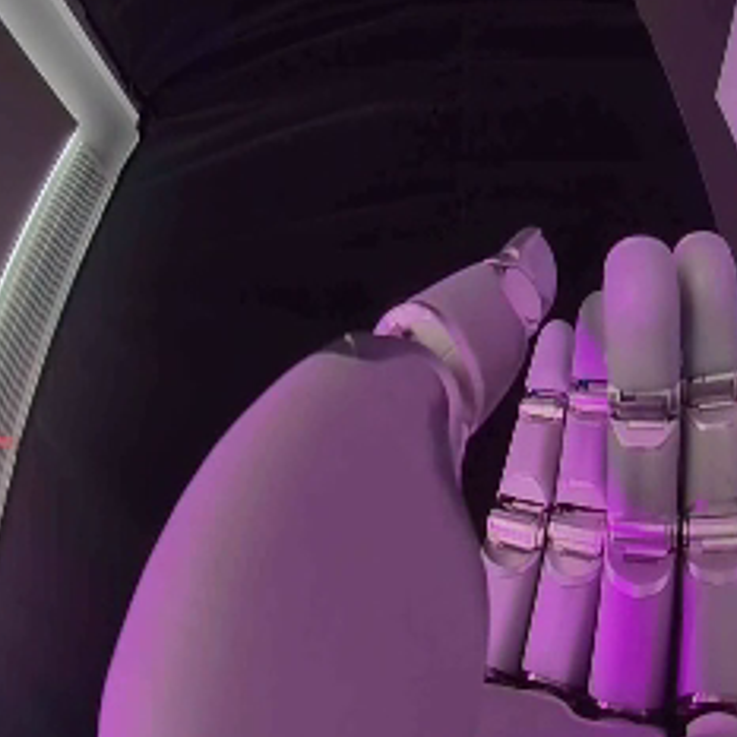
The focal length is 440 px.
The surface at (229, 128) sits 1.27 m from the camera.
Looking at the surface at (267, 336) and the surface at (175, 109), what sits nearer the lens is the surface at (267, 336).
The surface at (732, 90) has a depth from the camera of 0.25 m.
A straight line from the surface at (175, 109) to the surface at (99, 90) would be 0.41 m long.
